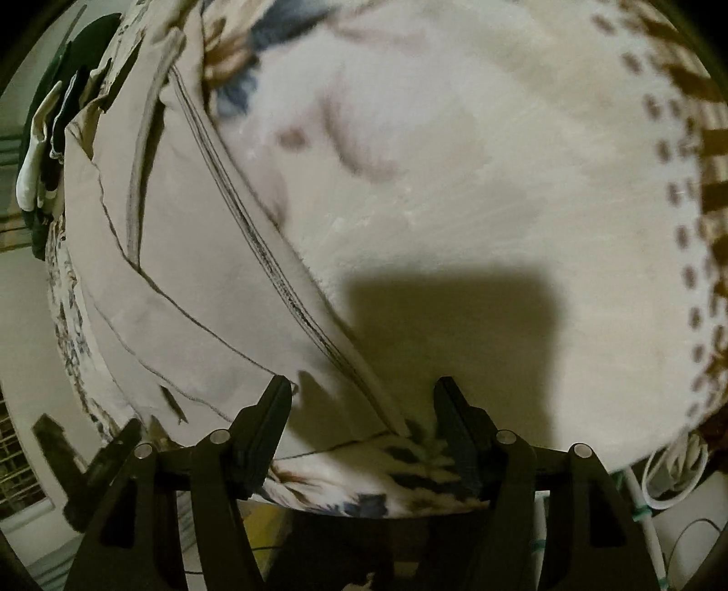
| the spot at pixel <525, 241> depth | 0.082 meters |
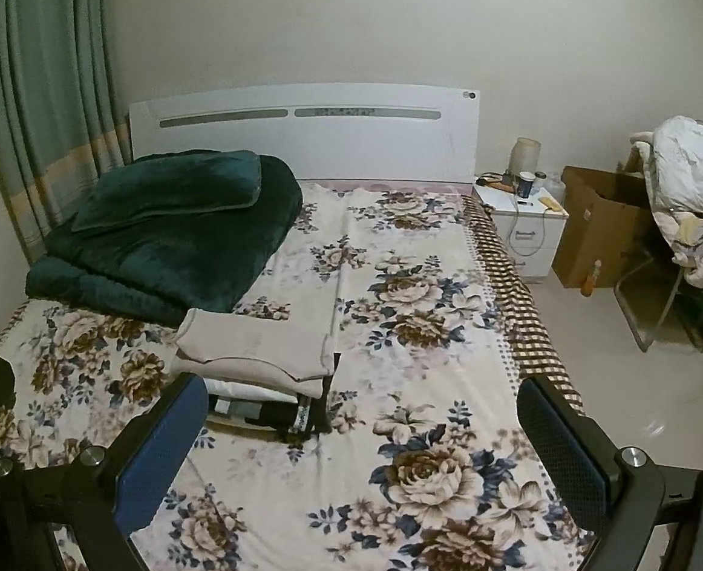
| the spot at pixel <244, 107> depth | 1.557 meters |
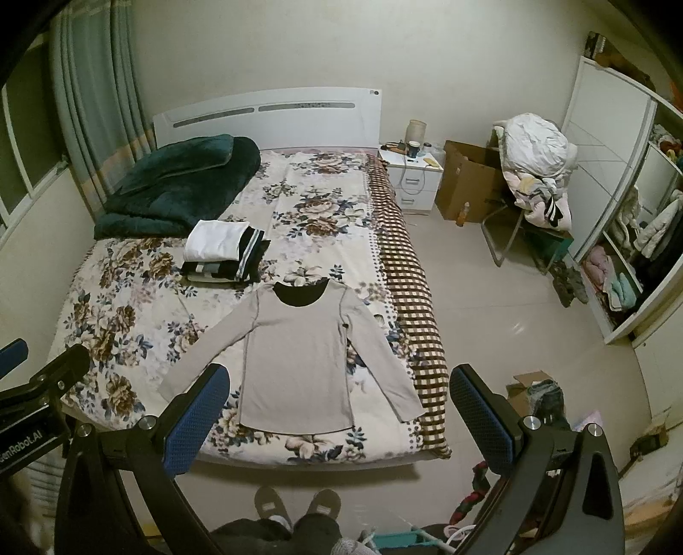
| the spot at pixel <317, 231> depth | 1.083 meters |
